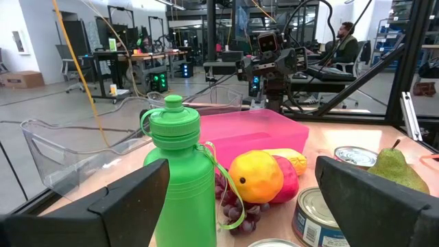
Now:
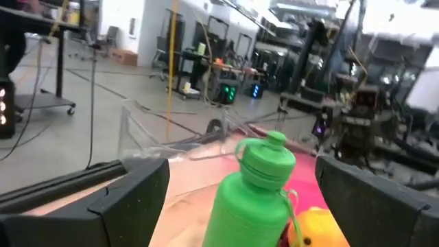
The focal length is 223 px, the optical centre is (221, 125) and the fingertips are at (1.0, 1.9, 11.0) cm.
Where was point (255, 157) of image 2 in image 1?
[160, 125]
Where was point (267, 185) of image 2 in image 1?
[181, 145]
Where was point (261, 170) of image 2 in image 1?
[170, 134]
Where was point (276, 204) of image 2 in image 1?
[197, 158]
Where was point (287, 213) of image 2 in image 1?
[209, 162]
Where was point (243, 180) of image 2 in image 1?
[161, 151]
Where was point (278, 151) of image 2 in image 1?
[180, 112]
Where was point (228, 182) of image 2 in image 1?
[150, 159]
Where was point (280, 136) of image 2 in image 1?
[176, 97]
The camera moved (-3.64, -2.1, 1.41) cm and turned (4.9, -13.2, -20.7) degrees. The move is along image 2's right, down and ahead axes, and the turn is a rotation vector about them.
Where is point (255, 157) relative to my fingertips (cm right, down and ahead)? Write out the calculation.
Match in image 1: (160, 125)
Lens distortion: small
Without the rotation = (160, 125) rotated by (-4.9, 13.2, 20.7) degrees = (212, 132)
Shift in x = 212 - 255 = -43 px
Pixels from centre = 212 - 221 = -9 px
Depth = (focal length × move right - pixels from centre × move ahead) / shift = (223 × (-3.64) - (-9) × 1.41) / (-43) = (-811.72 - (-12.69)) / (-43) = -799.03 / (-43) = 18.6 cm
Right of the camera = (x - centre x) × depth / focal length = (255 - 221) × 18.6 / 223 = 2.8 cm
Down from the camera = (y - centre y) × depth / focal length = (157 - 125) × 18.6 / 223 = 2.7 cm
Offset = (right, down, depth) - fingertips = (2.8, 2.7, 18.6) - (1.0, 1.9, 11.0) = (1.8, 0.8, 7.6) cm
Between the fingers? no
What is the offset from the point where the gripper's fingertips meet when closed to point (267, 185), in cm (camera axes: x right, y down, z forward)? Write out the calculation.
Match in image 1: (181, 145)
Lens distortion: small
Without the rotation = (181, 145) rotated by (-4.9, 13.2, 20.7) degrees = (224, 157)
Shift in x = 224 - 267 = -43 px
Pixels from centre = 224 - 221 = 3 px
Depth = (focal length × move right - pixels from centre × move ahead) / shift = (223 × (-3.64) - 3 × 1.41) / (-43) = (-811.72 - 4.23) / (-43) = -815.95 / (-43) = 19.0 cm
Right of the camera = (x - centre x) × depth / focal length = (267 - 221) × 19.0 / 223 = 3.9 cm
Down from the camera = (y - centre y) × depth / focal length = (185 - 125) × 19.0 / 223 = 5.1 cm
Offset = (right, down, depth) - fingertips = (3.9, 5.1, 19.0) - (1.0, 1.9, 11.0) = (2.9, 3.2, 8.0) cm
Between the fingers? no
